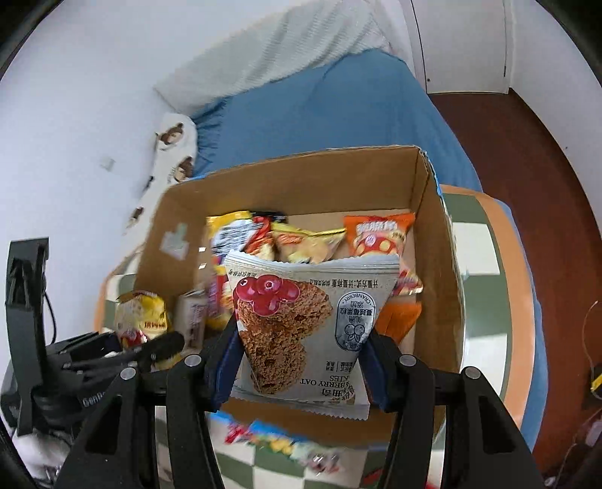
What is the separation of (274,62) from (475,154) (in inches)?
53.49

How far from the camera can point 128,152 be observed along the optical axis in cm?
101.9

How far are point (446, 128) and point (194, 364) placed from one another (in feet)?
3.117

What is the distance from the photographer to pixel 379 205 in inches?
11.13

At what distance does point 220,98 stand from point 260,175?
1518 millimetres

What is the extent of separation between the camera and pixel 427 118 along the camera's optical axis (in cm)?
65.8

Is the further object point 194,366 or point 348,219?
point 348,219

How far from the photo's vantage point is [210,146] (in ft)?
3.772

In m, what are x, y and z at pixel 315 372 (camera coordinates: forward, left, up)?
(0.100, -0.007, -0.054)

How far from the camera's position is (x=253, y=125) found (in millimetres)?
1045

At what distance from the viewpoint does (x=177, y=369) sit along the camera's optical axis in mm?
68

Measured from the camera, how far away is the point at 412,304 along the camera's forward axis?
0.218 metres

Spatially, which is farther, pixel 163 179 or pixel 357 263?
pixel 163 179

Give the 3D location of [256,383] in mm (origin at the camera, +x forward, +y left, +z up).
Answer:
(103, 22, -63)

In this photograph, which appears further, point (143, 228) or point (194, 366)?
point (143, 228)

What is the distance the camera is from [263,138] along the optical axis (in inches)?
38.56

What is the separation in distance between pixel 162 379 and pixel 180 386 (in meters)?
0.013

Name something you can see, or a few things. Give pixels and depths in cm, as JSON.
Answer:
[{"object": "grey cranberry oat cookie bag", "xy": [301, 323], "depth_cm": 9.7}]
